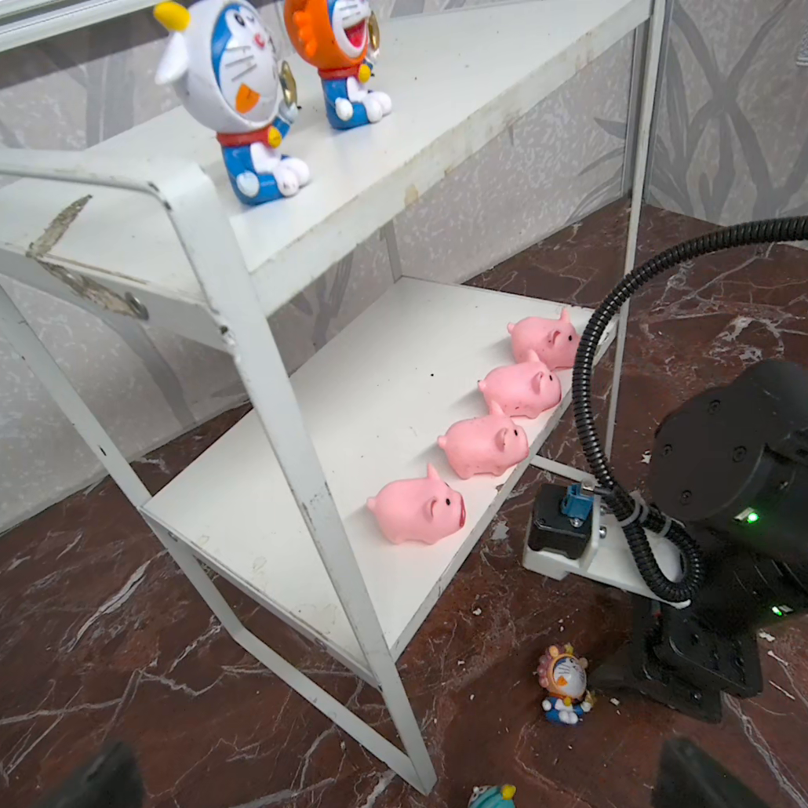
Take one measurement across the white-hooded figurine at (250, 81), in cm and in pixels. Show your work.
Physical size ≈ 2.6 cm
Edges: (196, 119), (281, 61)
Apparent size = √((281 - 196)² + (119 - 61)²) = 103 px
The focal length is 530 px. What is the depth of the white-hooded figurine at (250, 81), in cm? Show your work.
Depth = focal length × physical size / apparent size = 530 × 2.6 / 103 = 13.4 cm
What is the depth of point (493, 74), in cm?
19.9
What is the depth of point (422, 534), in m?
0.269
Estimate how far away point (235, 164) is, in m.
0.145
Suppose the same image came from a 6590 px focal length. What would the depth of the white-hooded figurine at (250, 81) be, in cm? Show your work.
Depth = focal length × physical size / apparent size = 6590 × 2.6 / 103 = 166.3 cm
